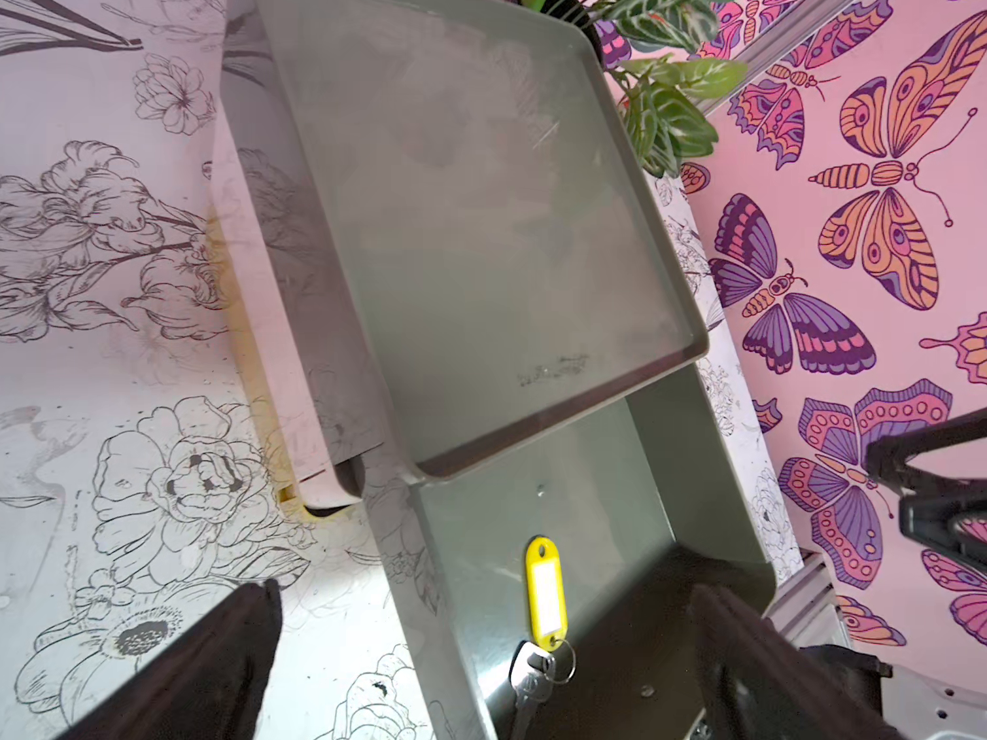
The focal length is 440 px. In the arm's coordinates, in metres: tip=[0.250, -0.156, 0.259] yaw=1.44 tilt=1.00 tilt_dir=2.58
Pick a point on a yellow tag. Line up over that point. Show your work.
Yellow tag: at (548, 610)
Spot straight below the gripper: (279, 577)
Gap right in the image ≈ 0.098 m
Gap up in the image ≈ -0.012 m
Image right, in the arm's axes = (cos(yaw), sin(yaw)) = (cos(1.44), sin(1.44)) = (0.130, 0.991)
Image up, in the arm's axes = (-sin(yaw), cos(yaw)) = (-0.991, 0.130)
Move = gap right × image right + gap up × image up = 0.098 × (0.130, 0.991) + (-0.012) × (-0.991, 0.130) = (0.025, 0.096) m
New position = tip + move = (0.250, -0.156) + (0.025, 0.096) = (0.275, -0.060) m
Distance to move = √(0.025² + 0.096²) = 0.099 m
Lined up already (within 0.02 m)? 0.099 ≥ 0.02, so no
